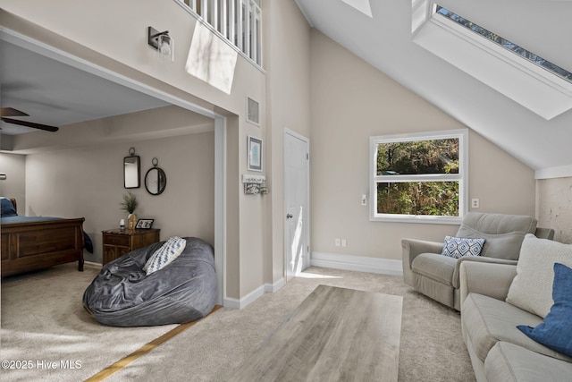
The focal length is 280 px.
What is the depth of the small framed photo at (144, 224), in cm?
425.0
